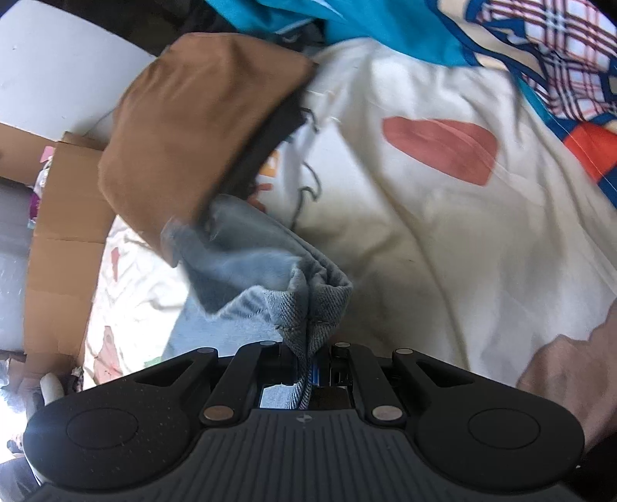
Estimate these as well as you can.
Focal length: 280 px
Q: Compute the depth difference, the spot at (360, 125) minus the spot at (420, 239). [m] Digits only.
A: 0.034
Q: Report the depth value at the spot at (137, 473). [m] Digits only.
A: 0.032
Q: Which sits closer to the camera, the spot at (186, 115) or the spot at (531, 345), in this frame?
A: spot at (531, 345)
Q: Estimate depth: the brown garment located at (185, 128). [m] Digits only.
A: 0.269
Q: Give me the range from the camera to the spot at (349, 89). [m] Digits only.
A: 0.229
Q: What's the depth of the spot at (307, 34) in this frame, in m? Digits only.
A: 0.273
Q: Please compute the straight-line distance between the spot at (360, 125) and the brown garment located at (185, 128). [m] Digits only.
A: 0.188
